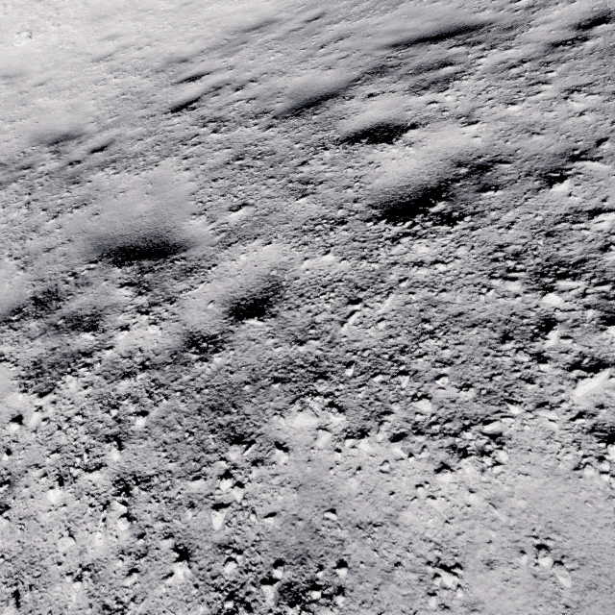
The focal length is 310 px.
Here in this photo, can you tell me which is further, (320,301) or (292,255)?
(292,255)

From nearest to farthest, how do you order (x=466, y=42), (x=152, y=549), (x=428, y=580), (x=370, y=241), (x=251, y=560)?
(x=428, y=580) → (x=251, y=560) → (x=152, y=549) → (x=370, y=241) → (x=466, y=42)

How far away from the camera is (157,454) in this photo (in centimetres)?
166

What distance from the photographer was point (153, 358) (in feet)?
6.63

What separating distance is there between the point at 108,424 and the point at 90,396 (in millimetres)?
278

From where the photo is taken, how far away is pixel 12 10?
8.27 meters

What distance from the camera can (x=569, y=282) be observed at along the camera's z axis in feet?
5.22

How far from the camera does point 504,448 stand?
126 cm

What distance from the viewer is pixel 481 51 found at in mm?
3135

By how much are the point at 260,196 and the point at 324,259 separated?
3.44ft

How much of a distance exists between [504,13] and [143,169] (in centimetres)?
447

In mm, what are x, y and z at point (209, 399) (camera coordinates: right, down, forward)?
(-565, 526, 1764)

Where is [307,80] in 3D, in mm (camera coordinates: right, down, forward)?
(-6, -2870, 3883)

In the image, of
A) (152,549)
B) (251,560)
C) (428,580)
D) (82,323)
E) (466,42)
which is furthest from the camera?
(466,42)

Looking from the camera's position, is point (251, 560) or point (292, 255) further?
point (292, 255)

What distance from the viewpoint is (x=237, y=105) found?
403cm

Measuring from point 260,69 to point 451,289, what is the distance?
462 cm

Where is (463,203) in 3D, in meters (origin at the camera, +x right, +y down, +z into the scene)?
(1.07, -0.71, 2.11)

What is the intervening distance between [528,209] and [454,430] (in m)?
1.46

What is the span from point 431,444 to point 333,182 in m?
2.12

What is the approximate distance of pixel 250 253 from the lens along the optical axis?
92.7 inches

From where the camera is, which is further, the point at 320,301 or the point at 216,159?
the point at 216,159

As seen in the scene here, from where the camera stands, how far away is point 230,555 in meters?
1.31
